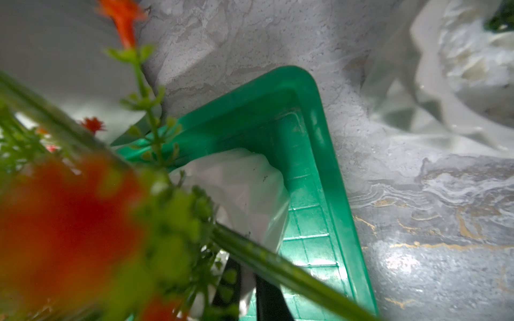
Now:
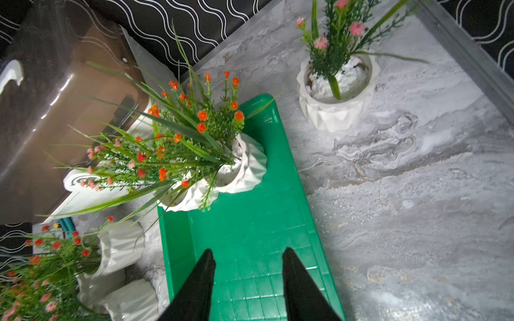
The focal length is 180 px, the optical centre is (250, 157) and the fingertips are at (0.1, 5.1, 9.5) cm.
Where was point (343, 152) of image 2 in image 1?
[440, 187]
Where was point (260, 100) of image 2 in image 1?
[278, 87]
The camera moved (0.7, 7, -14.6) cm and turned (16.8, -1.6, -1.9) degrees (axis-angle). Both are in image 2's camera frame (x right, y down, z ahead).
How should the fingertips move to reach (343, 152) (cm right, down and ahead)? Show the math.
Same point in image 1: (440, 187)
Lens distortion: small
With the camera's turn undone = (440, 187) rotated by (-16.8, 1.6, 1.9) degrees = (470, 256)
Shift in x = 470 - 343 = 127 px
Pixels from centre = 470 - 250 = 220 px
Depth = (focal length × move right - pixels from centre × move ahead) / shift = (180 × 0.7 - 220 × (-14.6)) / 127 = (126 - (-3212)) / 127 = 3338 / 127 = 26.3 cm
Right of the camera = (x - centre x) × depth / focal length = (343 - 250) × 26.3 / 180 = 13.6 cm
Down from the camera = (y - centre y) × depth / focal length = (152 - 157) × 26.3 / 180 = -0.7 cm
Offset = (right, down, depth) - fingertips = (13.6, -0.7, 26.3) - (0.1, 5.1, 9.5) = (13.5, -5.8, 16.8) cm
Would closing now pinch that exact spot? no
